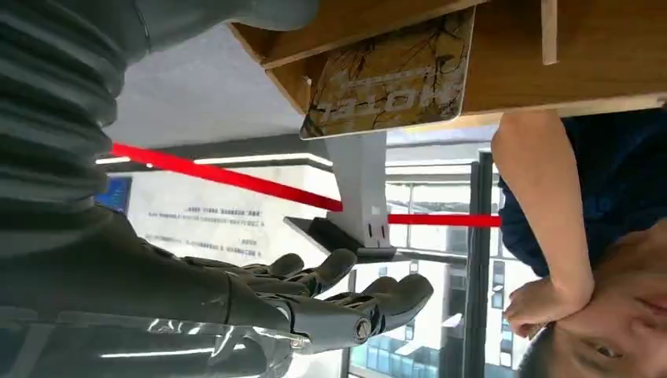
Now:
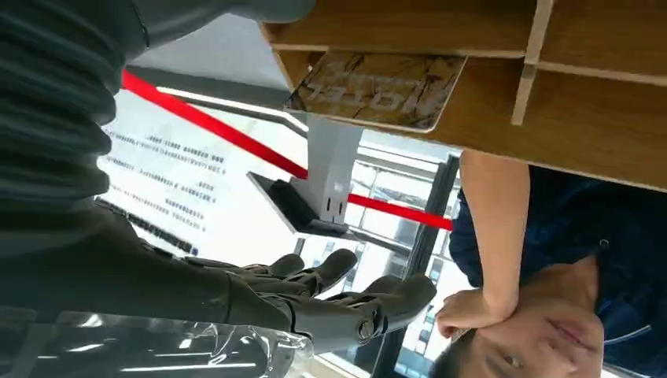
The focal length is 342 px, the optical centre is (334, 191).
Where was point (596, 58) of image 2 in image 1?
out of view
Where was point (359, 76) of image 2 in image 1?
[366, 81]
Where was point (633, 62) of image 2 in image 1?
out of view
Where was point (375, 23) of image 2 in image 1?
[367, 23]
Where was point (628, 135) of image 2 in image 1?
out of view
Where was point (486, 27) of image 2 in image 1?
out of view
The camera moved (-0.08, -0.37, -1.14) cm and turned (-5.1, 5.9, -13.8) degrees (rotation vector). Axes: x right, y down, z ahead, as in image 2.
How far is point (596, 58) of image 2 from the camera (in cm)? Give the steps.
Match in image 1: out of view, so can't triangulate
Estimated depth ≈ 9.6 cm
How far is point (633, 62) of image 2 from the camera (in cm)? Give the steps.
Match in image 1: out of view, so can't triangulate
Estimated depth ≈ 9.2 cm
